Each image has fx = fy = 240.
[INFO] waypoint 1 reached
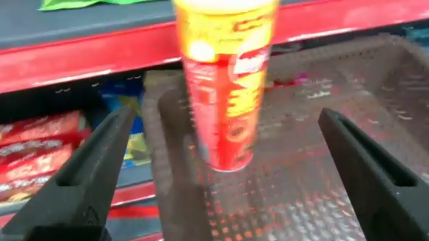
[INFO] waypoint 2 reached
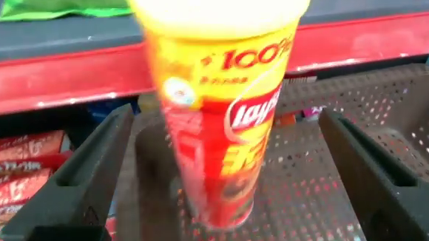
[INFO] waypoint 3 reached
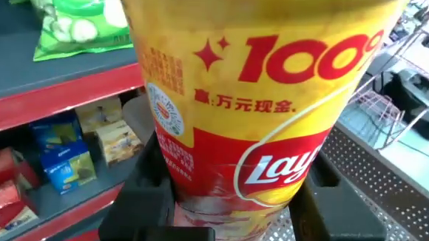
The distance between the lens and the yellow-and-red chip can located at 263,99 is 4.8 cm.
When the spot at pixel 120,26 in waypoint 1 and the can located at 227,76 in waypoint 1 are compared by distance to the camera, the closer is the can located at 227,76 in waypoint 1.
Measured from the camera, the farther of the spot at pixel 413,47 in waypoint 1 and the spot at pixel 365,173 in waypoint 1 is the spot at pixel 413,47 in waypoint 1.
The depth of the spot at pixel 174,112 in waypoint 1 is 30.0 cm.
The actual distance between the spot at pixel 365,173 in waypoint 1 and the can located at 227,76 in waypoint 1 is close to 11.0 cm.
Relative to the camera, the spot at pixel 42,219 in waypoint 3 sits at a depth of 57.7 cm.
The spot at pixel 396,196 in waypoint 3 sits 47.7 cm from the camera.
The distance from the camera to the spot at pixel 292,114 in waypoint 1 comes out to 34.9 cm.
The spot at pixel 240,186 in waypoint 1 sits 29.7 cm from the camera.
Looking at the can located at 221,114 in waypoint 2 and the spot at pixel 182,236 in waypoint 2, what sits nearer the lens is the can located at 221,114 in waypoint 2.
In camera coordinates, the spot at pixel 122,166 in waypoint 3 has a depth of 71.7 cm.
